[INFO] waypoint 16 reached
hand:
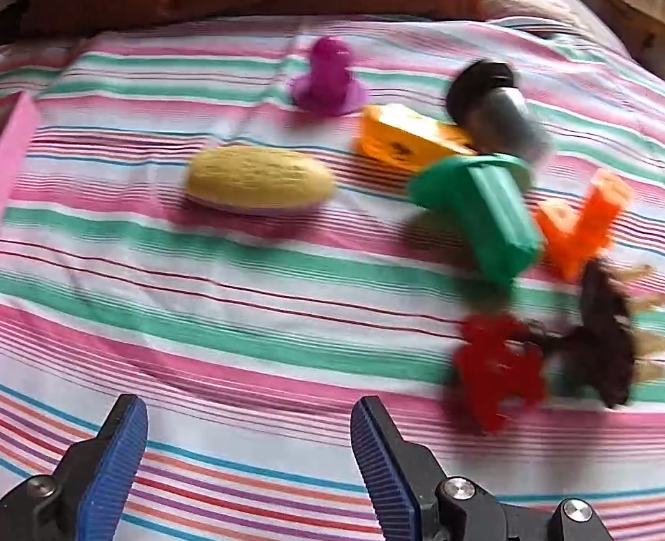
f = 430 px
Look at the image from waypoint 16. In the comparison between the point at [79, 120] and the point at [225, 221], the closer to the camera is the point at [225, 221].
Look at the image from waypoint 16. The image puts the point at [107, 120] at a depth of 25 centimeters.
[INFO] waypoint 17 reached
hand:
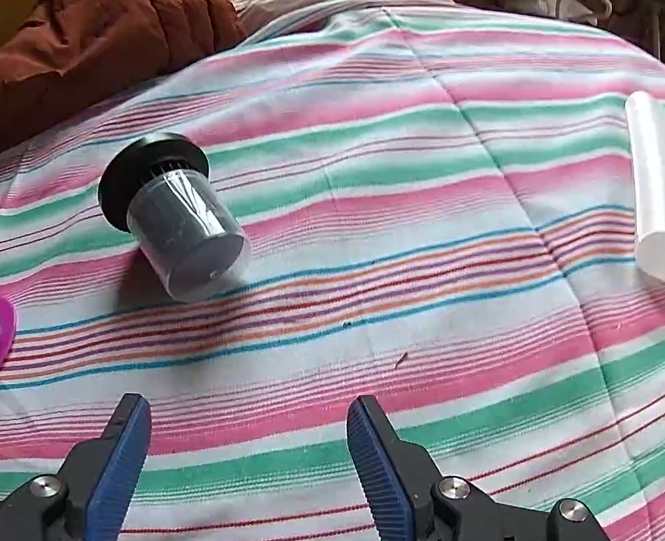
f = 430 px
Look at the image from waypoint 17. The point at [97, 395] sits 16 centimeters from the camera.
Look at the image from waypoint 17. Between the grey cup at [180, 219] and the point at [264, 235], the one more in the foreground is the grey cup at [180, 219].
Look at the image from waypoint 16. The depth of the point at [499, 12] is 42 centimeters.
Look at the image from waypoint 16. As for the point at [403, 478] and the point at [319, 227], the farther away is the point at [319, 227].
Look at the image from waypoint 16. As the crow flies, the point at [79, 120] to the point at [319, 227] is 19 centimeters.
